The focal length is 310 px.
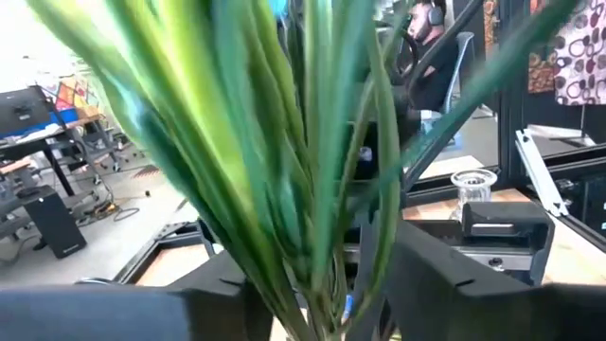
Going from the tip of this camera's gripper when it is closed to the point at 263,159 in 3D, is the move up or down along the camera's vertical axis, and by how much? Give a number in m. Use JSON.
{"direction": "up", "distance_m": 0.022}

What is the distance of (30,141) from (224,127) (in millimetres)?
4824

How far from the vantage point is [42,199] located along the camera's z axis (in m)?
2.810

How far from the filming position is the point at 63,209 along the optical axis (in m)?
2.908

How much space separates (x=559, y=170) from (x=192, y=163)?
2.251 ft

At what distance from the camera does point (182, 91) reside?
0.064 meters

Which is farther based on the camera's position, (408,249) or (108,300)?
(408,249)

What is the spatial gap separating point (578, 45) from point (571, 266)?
8.949 feet

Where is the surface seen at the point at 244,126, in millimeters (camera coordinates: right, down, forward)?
(-13, -10, 68)

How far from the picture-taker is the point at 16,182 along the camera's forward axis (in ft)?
10.175

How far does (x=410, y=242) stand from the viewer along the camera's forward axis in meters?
0.080

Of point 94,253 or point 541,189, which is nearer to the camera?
point 541,189

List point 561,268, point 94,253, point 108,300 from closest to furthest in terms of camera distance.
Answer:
point 108,300 < point 561,268 < point 94,253

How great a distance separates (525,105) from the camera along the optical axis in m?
0.511

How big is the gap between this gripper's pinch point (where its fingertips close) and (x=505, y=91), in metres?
0.537

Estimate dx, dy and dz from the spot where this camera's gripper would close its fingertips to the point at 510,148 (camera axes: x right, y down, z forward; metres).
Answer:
(0.357, -0.064, 0.434)

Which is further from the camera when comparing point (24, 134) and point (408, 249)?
point (24, 134)

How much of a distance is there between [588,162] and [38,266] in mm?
3810

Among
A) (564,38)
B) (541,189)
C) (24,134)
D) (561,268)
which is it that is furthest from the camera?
(24,134)

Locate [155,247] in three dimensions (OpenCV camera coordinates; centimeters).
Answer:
(-32.1, 15.9, 65.6)

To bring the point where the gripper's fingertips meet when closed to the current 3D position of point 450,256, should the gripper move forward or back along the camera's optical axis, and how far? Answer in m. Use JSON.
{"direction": "back", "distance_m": 0.037}

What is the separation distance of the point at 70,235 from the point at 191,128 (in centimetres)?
369.9

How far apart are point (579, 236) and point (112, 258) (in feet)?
9.909

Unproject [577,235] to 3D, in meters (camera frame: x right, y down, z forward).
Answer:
(0.382, 0.087, 0.426)

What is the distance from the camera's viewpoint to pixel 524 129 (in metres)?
0.524

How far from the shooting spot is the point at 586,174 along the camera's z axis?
54.6 centimetres

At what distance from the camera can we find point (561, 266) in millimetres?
385
